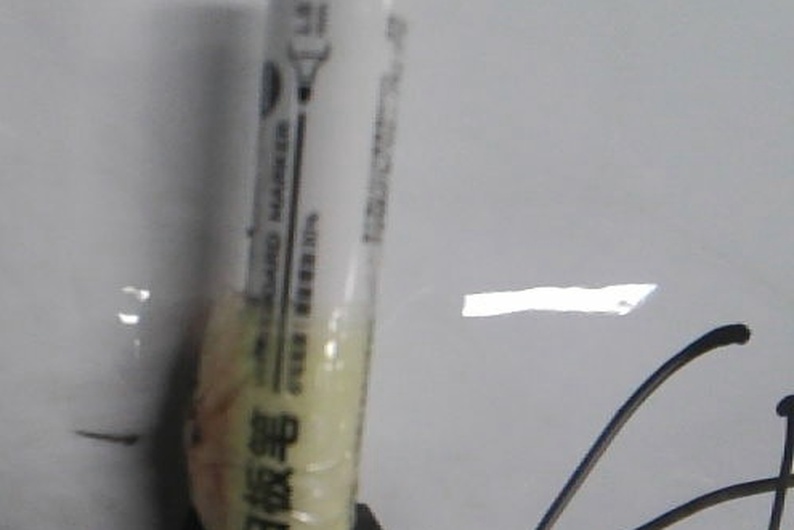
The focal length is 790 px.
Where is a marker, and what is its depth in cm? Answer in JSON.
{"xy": [275, 434], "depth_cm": 9.6}
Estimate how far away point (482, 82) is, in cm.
12.3
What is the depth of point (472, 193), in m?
0.127
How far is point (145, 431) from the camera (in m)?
0.116
